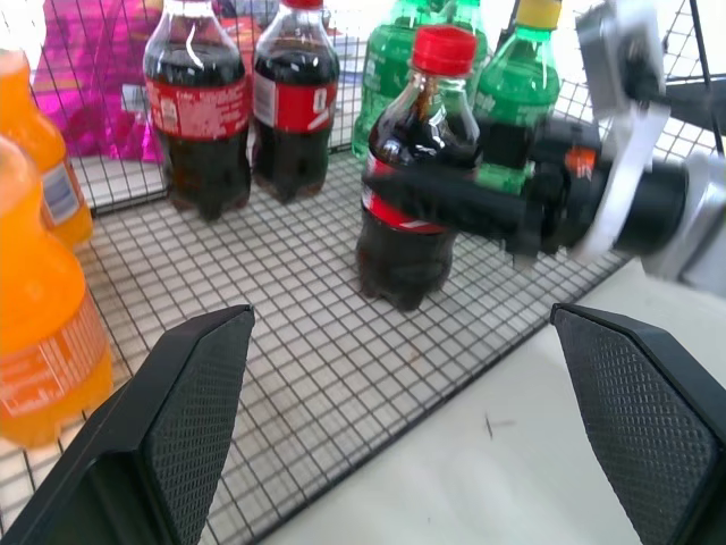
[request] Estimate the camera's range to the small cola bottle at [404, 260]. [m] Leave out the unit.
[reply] 0.261
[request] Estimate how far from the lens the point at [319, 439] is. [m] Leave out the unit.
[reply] 0.216
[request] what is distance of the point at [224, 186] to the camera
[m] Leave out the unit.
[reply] 0.314
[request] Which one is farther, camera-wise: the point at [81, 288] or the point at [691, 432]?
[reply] point at [81, 288]
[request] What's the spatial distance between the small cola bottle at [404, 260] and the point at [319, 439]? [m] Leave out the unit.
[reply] 0.109
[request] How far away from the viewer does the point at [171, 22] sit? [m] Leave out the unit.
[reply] 0.257
